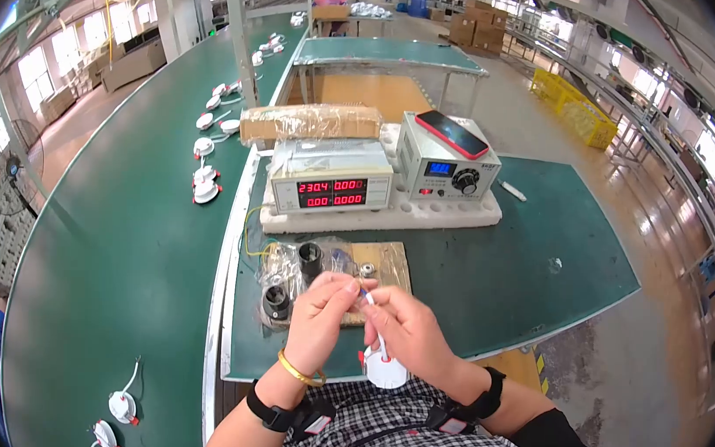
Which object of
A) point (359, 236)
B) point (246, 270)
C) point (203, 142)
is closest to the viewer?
point (246, 270)

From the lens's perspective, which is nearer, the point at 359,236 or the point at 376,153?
the point at 376,153

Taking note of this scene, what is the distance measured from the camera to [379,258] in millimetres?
514

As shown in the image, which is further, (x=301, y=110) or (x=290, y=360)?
(x=301, y=110)

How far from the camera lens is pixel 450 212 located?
0.578 meters

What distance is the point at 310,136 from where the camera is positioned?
0.519m

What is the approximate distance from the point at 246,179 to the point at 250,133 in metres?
0.191

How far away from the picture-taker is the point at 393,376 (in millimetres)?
305

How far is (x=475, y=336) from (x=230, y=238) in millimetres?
544

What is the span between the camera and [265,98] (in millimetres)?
1004

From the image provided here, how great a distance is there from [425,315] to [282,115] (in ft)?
1.531

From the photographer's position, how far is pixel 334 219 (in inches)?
21.79

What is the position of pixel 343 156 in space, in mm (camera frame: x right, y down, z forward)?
(-26, -124, 489)

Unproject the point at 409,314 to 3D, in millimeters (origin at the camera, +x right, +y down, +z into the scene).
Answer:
(53, 92, 258)

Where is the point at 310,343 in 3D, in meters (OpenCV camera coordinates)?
(-0.048, 0.121, 0.249)

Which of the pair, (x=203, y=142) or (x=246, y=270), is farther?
(x=203, y=142)

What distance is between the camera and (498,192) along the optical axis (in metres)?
0.674

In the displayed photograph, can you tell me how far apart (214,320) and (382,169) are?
0.430 meters

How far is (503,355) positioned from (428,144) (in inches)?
45.52

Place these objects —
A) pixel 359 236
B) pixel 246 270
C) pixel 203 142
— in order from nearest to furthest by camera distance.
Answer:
pixel 246 270, pixel 359 236, pixel 203 142

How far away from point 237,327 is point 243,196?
0.332 meters

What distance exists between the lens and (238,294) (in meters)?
0.467

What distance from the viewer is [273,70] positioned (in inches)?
47.97
